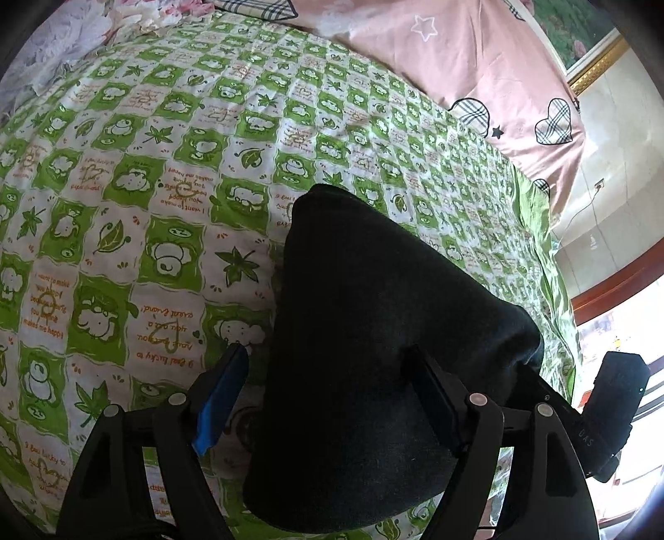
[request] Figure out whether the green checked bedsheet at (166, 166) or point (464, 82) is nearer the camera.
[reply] green checked bedsheet at (166, 166)
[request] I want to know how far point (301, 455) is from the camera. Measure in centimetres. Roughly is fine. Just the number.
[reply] 8
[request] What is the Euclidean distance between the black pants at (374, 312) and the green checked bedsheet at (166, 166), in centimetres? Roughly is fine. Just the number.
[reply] 17
